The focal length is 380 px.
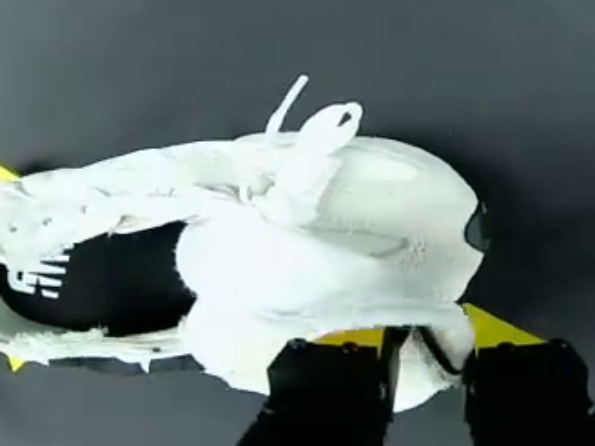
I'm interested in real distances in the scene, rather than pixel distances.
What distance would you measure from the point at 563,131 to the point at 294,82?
0.143 m

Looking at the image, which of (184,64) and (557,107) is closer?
(557,107)

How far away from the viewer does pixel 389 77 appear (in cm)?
17.1

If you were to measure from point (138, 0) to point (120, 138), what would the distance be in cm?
8.2

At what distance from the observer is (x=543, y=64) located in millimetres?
155

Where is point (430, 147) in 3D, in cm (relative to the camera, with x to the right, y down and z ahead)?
(6.4, -3.6, 17.2)

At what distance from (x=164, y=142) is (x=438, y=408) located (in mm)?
209

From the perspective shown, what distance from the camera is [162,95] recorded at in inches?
7.66

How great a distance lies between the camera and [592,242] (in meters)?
0.162

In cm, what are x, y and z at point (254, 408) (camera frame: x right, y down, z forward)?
(-3.3, 11.0, 21.1)

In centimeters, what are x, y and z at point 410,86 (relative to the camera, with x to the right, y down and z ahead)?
(5.3, -6.6, 17.0)

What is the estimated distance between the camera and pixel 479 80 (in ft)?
0.534

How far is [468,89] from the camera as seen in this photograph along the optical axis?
16.5 centimetres

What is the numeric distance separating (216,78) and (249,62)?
0.064ft

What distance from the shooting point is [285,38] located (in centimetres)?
17.8

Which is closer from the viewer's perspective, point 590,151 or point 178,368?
point 590,151

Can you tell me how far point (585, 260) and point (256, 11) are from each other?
0.739 ft

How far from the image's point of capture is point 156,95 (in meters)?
0.195

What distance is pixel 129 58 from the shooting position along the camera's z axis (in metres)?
0.197

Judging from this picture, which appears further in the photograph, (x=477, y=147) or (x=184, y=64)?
(x=184, y=64)

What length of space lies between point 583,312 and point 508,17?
175 millimetres
